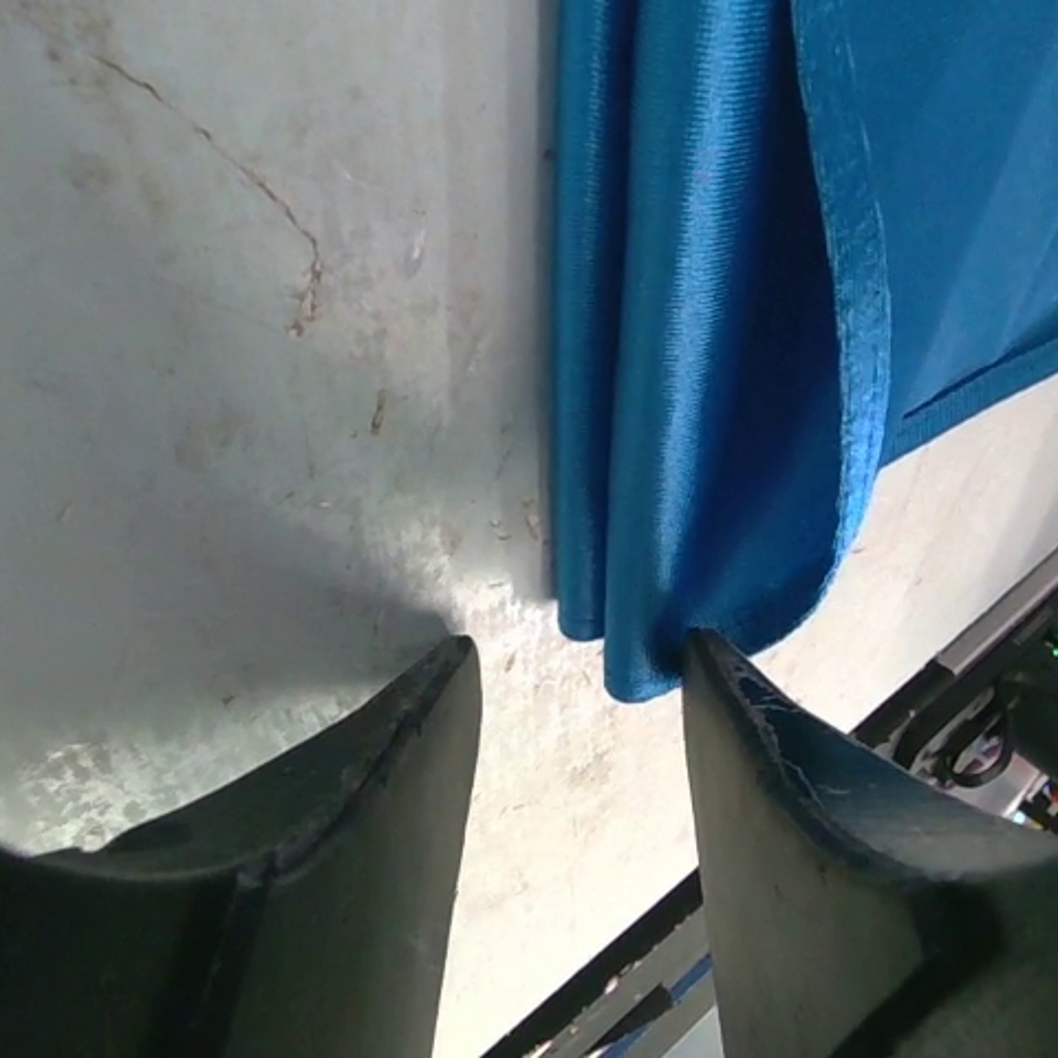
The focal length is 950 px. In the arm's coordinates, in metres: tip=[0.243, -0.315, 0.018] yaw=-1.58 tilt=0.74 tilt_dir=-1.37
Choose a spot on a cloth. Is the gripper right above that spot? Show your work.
Cloth: pixel (799, 243)
Spot straight below the gripper: (516, 605)
Offset right in the image ≈ 0.037 m
Offset up in the image ≈ 0.057 m
Image right, in the arm's axes = (cos(yaw), sin(yaw)) = (cos(-1.58), sin(-1.58)) = (-0.009, -1.000)
Image up, in the arm's axes = (-sin(yaw), cos(yaw)) = (1.000, -0.009)
Move = offset right · image right + offset up · image up = 0.037 · (-0.009, -1.000) + 0.057 · (1.000, -0.009) = (0.057, -0.038) m
Goal = tip + move = (0.243, -0.315) + (0.057, -0.038) = (0.300, -0.353) m
Distance to move = √(0.057² + (-0.038)²) = 0.069 m
Lined up (within 0.02 m)? 0.069 ≥ 0.02, so no
